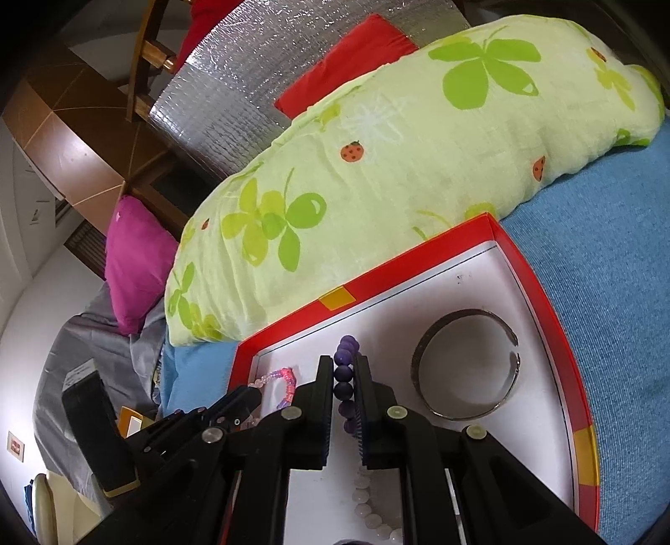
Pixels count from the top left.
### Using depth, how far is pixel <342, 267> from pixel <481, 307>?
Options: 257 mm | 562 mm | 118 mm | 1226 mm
118 mm

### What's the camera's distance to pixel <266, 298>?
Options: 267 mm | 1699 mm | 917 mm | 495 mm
267 mm

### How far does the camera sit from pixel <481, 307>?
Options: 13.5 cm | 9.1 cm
13.5 cm

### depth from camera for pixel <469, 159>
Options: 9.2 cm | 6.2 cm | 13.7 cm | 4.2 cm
13.7 cm

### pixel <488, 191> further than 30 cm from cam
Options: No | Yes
No

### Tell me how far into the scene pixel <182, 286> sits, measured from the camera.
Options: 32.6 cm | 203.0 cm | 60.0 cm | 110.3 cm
32.6 cm

